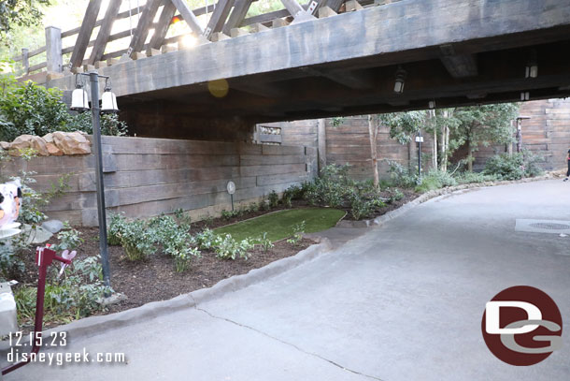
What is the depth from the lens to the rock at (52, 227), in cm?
569.9
